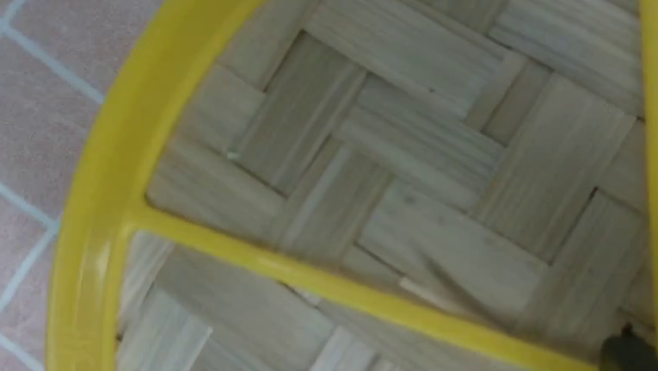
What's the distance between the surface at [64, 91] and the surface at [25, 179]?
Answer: Close to 30 millimeters.
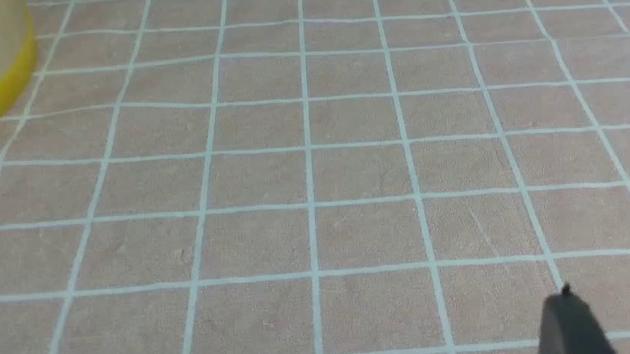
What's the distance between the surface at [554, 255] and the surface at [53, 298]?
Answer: Close to 200 millimeters.
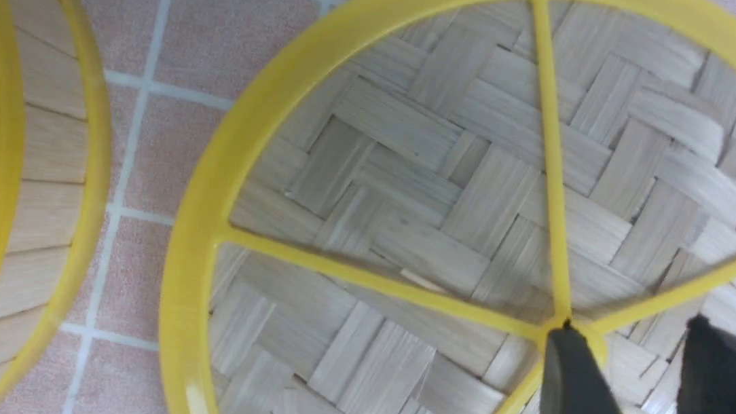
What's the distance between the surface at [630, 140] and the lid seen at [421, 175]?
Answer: Close to 60 millimeters.
